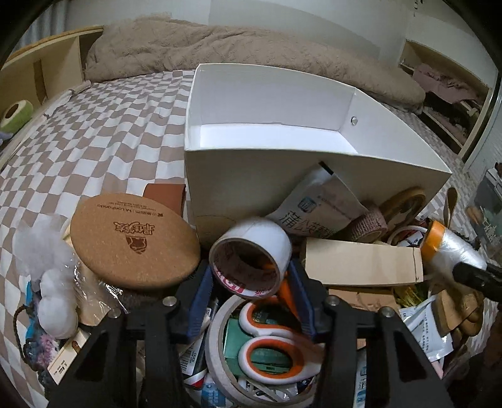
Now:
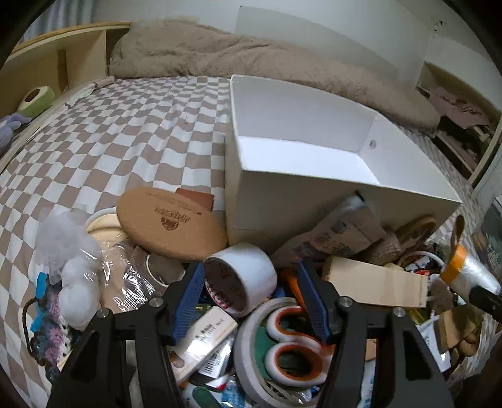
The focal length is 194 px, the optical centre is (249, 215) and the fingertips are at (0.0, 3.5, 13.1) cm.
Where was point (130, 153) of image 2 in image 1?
[106, 154]
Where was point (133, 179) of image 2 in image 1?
[109, 179]
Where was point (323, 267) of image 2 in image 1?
[300, 252]
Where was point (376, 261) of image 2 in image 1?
[362, 240]
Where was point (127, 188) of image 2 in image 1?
[103, 189]
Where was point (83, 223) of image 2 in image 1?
[60, 230]
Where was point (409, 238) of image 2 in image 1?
[397, 214]
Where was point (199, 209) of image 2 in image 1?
[160, 209]
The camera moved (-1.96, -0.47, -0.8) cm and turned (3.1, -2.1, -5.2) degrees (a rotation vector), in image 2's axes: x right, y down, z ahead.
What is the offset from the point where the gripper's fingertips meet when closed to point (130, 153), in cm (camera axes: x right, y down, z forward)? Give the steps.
Match in image 1: (106, 154)
Lens distortion: too large to triangulate
Estimated depth ≈ 25.6 cm
Right of the camera ≈ -18.9 cm
Down from the camera ≈ -9.8 cm
Offset = (right, down, depth) - fingertips = (-18.9, -9.8, 25.6) - (0.0, 3.5, 13.1) = (-18.9, -13.3, 12.5) cm
Between the fingers? no
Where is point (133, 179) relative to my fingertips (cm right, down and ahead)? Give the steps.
Match in image 1: (109, 179)
Lens distortion: too large to triangulate
Estimated depth ≈ 22.4 cm
Right of the camera ≈ -15.5 cm
Down from the camera ≈ -4.8 cm
Offset = (right, down, depth) - fingertips = (-15.5, -4.8, 22.4) - (0.0, 3.5, 13.1) = (-15.5, -8.3, 9.3) cm
Between the fingers? no
